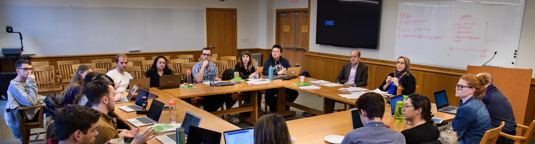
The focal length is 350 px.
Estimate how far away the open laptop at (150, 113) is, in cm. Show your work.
Endpoints: (135, 126), (164, 103)
Real size ≈ 33.9 cm
Apparent size = sqrt((164 - 135)^2 + (126 - 103)^2) = 37 px
Distance = focal length * real size / apparent size = 350 * 33.9 / 37 = 320.7 cm
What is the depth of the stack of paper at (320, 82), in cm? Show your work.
Endpoints: (310, 83), (329, 81)
Real size ≈ 28.7 cm
Apparent size = sqrt((329 - 310)^2 + (83 - 81)^2) = 19 px
Distance = focal length * real size / apparent size = 350 * 28.7 / 19 = 528.7 cm
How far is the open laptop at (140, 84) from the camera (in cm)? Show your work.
Endpoints: (129, 83), (149, 84)
Real size ≈ 25.7 cm
Apparent size = sqrt((149 - 129)^2 + (84 - 83)^2) = 20 px
Distance = focal length * real size / apparent size = 350 * 25.7 / 20 = 449.8 cm
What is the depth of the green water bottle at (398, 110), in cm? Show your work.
Endpoints: (399, 100), (398, 121)
Real size ≈ 19.4 cm
Apparent size = sqrt((399 - 398)^2 + (121 - 100)^2) = 21 px
Distance = focal length * real size / apparent size = 350 * 19.4 / 21 = 323.3 cm
